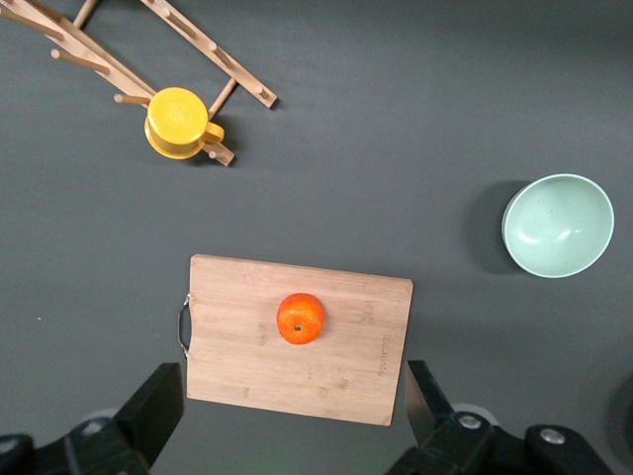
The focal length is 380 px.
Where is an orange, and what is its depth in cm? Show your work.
Pixel: (300, 319)
Edges: (300, 293), (300, 344)
Size in the image = 344 - 293 = 51 px
Physical size ≈ 7.0 cm
Distance from the camera = focal length * physical size / size in the image = 380 * 7.0 / 51 = 52.2 cm
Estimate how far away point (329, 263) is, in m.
0.572
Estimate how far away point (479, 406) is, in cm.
59.6
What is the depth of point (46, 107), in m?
0.558
